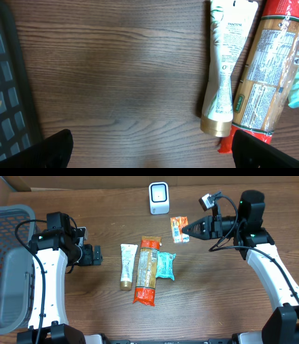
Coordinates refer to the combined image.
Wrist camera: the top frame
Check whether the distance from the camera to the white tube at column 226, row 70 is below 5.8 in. Nope
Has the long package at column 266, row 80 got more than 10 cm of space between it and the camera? Yep
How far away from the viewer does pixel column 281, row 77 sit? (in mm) Roughly 236 mm.
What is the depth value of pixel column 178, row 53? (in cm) About 25.7 cm.
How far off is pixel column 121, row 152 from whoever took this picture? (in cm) The depth is 29.7 cm.
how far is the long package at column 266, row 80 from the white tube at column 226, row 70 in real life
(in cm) About 8.0 cm.
